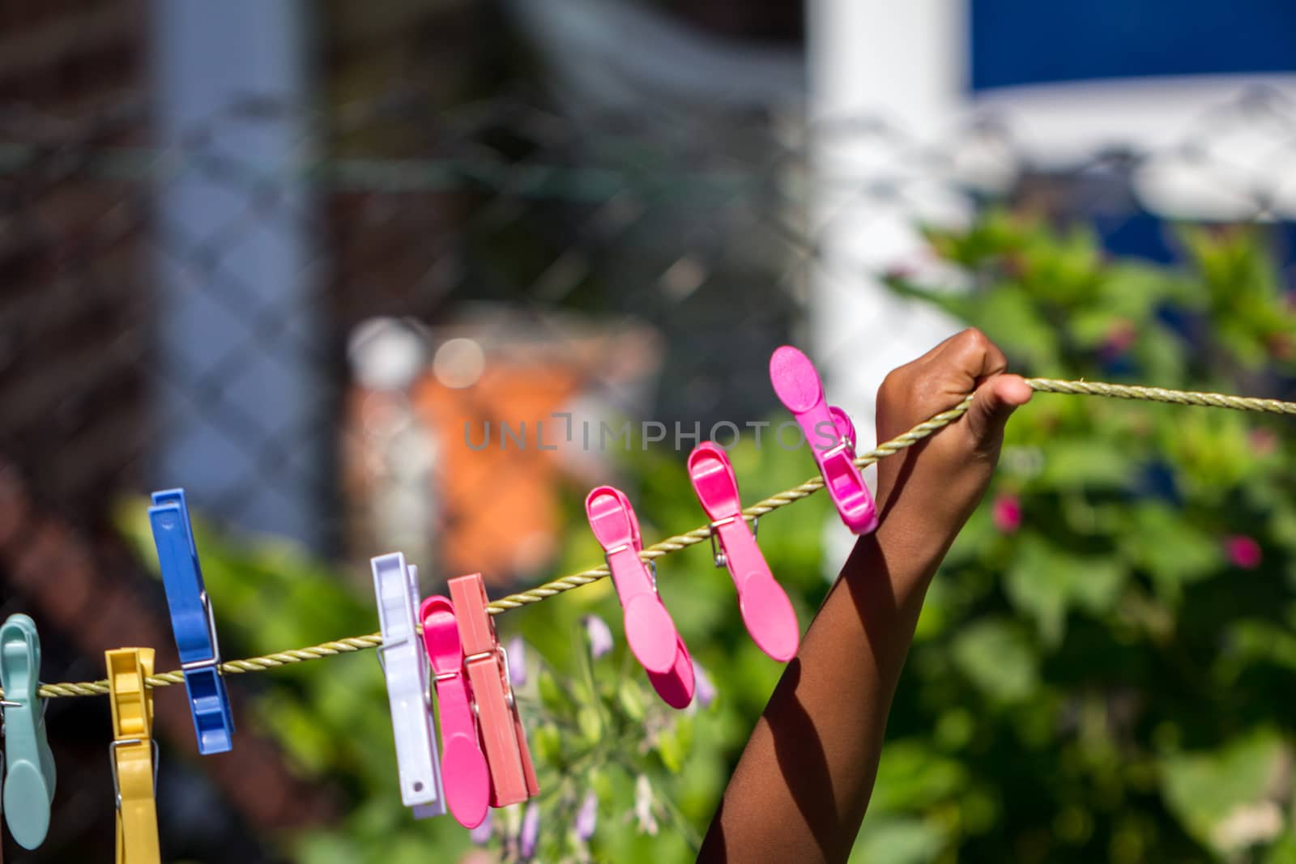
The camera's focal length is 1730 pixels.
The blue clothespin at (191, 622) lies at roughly 51 centimeters from the camera.
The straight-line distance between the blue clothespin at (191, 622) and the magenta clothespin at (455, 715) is 8 centimeters.
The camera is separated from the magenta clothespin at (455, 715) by 51 centimeters.
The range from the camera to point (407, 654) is 52 centimeters.
